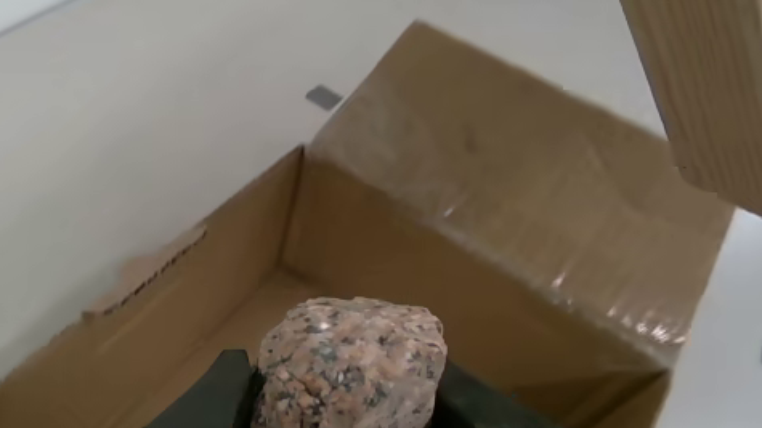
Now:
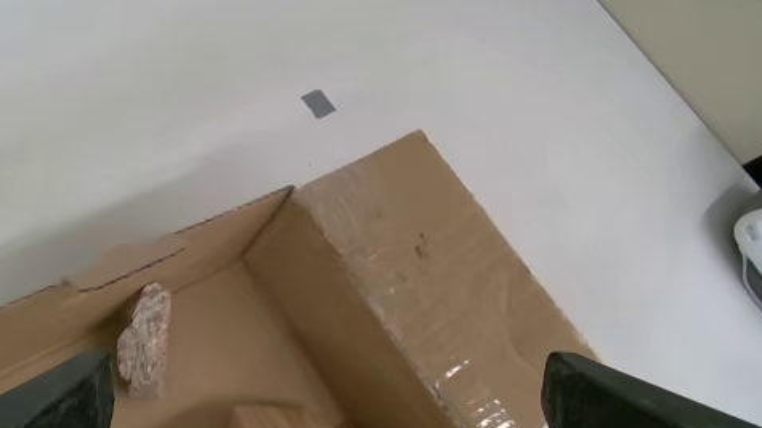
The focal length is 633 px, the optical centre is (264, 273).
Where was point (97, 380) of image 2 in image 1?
on the gripper
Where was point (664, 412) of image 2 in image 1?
on the gripper
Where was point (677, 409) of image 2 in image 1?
on the gripper
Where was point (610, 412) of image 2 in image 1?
on the gripper
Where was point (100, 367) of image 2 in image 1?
on the gripper
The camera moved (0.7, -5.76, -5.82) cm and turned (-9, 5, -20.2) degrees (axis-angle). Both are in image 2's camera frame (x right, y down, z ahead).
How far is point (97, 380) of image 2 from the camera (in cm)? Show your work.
Match in image 1: it moves with the camera, so can't triangulate
Depth by eye ≈ 9.7 cm
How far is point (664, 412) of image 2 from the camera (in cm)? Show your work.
Match in image 1: it moves with the camera, so can't triangulate
Depth by eye ≈ 7.9 cm
